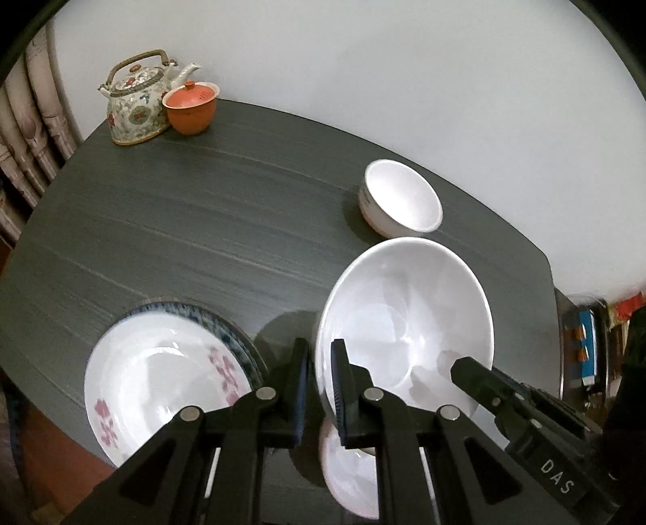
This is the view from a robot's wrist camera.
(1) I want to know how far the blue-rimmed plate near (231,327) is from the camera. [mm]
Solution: Depth: 213 millimetres.
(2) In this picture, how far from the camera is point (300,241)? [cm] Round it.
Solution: I'd estimate 29 centimetres.
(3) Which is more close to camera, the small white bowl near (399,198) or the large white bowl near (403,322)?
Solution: Pretty sure it's the large white bowl.
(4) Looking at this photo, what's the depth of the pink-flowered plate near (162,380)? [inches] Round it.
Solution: 7 inches, roughly.
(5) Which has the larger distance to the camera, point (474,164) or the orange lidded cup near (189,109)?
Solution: It's point (474,164).
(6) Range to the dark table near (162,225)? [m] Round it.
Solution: Estimated at 0.25 metres.
